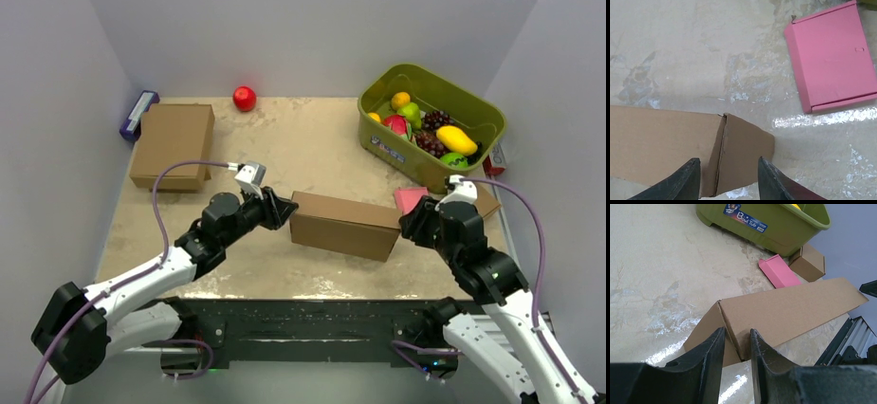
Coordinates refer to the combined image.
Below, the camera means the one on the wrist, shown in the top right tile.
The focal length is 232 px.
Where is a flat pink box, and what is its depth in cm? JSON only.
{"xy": [831, 57], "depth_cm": 29.3}
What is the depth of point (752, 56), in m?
0.360
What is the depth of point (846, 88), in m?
0.284
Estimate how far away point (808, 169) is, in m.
0.316
